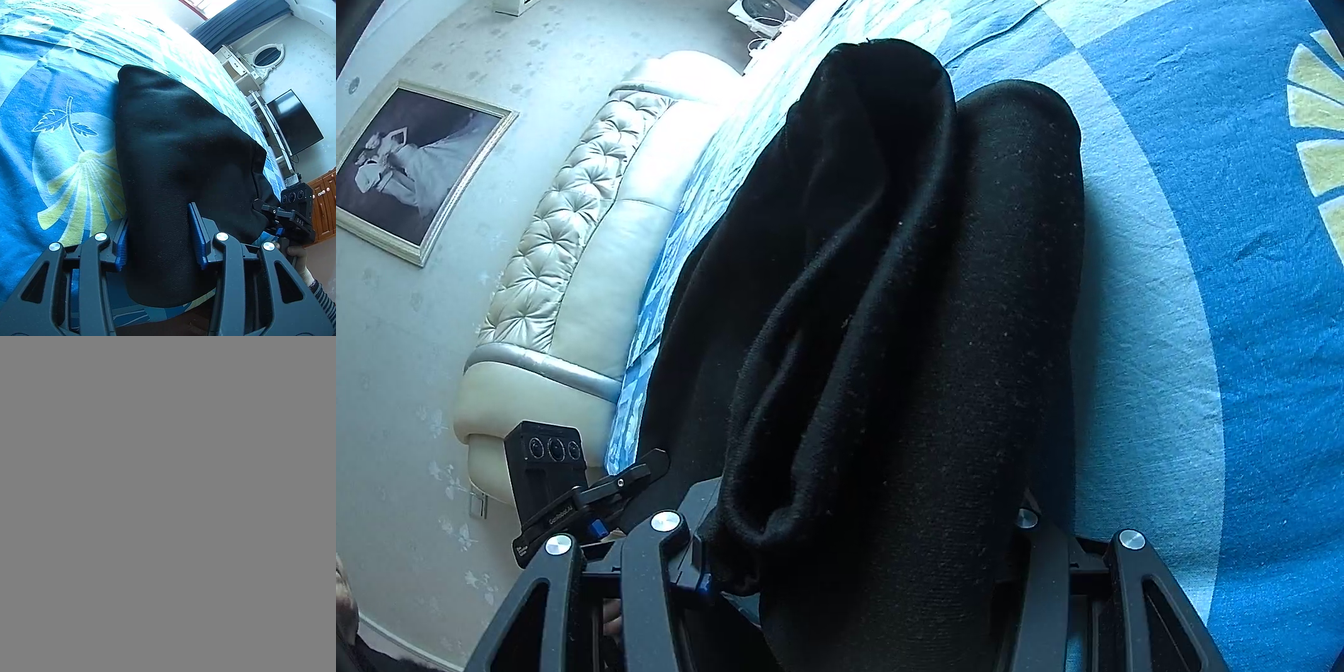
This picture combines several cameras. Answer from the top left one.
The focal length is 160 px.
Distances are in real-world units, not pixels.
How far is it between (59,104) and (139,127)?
0.086 m

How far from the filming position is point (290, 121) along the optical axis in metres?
1.572

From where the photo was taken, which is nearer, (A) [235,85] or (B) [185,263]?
(B) [185,263]

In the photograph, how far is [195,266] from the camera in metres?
0.092

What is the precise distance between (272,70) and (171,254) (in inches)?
123.77

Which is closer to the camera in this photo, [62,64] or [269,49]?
[62,64]

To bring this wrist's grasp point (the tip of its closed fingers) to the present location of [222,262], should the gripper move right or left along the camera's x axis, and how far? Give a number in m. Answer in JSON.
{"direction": "right", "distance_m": 0.032}

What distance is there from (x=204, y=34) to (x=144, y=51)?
9.928 ft

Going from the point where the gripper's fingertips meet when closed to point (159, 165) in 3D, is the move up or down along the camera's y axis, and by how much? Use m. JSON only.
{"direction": "up", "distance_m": 0.036}

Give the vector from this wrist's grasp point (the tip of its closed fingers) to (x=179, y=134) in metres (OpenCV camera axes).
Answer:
(0.016, -0.065, 0.015)

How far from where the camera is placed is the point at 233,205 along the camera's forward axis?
0.189 meters

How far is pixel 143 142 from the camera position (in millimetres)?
124

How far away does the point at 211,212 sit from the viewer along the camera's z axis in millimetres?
155

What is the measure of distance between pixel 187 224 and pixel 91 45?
297mm

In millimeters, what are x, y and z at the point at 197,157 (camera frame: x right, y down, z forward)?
(29, -10, 153)

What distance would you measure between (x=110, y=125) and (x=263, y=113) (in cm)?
218.9

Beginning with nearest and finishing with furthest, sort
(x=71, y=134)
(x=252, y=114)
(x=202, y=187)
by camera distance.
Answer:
(x=71, y=134) < (x=202, y=187) < (x=252, y=114)

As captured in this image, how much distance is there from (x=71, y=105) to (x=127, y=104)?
0.058m

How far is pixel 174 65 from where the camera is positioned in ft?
1.207

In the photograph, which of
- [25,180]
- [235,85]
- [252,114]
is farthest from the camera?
[235,85]

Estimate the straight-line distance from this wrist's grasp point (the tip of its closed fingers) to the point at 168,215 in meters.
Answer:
0.028

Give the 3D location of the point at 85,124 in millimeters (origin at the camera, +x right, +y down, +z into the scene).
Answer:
(-78, -41, 133)

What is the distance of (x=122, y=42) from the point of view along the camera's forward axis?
256 mm

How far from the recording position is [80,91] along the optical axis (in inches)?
5.61

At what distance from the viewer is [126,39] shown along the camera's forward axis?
0.276 metres

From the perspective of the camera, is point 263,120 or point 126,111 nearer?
point 126,111

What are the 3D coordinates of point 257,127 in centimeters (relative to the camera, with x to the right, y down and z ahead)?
(57.5, -25.7, 88.0)
